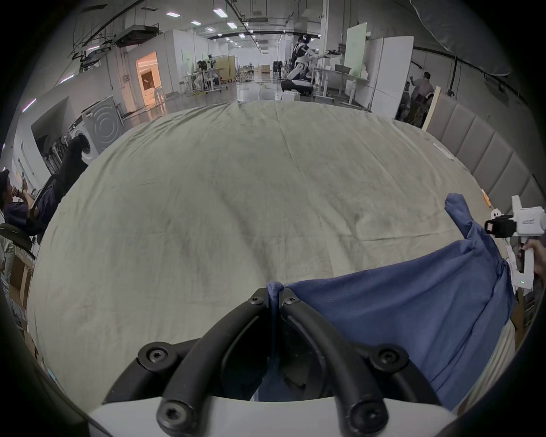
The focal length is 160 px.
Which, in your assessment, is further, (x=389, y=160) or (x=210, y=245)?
(x=389, y=160)

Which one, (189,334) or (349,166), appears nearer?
(189,334)

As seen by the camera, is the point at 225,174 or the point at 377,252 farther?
the point at 225,174

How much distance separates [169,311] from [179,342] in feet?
0.116

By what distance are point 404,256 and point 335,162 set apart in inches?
8.52

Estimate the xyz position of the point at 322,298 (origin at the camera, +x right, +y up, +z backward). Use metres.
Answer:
(0.045, -0.073, -0.133)

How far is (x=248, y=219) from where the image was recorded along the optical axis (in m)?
0.206

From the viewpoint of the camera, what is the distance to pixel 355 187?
251 millimetres

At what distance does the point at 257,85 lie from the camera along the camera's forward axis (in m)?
3.928

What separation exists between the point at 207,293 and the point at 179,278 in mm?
40

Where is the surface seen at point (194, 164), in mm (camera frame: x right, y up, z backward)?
(-157, 108, -288)

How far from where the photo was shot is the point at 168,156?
31.9 centimetres

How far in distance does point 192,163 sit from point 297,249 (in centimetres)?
26.5

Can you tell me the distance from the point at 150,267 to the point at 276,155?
0.285 m

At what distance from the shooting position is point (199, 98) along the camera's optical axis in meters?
3.264

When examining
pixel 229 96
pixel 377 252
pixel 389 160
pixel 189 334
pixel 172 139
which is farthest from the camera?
pixel 229 96

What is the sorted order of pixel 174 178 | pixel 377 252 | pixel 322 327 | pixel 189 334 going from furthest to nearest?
pixel 174 178 → pixel 377 252 → pixel 189 334 → pixel 322 327

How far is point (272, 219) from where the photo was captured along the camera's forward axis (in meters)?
0.206

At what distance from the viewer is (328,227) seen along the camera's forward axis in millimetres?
201

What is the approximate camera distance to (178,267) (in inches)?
6.41

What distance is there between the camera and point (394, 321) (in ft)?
0.373

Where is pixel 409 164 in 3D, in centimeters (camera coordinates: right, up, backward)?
(38.5, 15.6, -33.5)

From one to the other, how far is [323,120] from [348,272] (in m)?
0.508
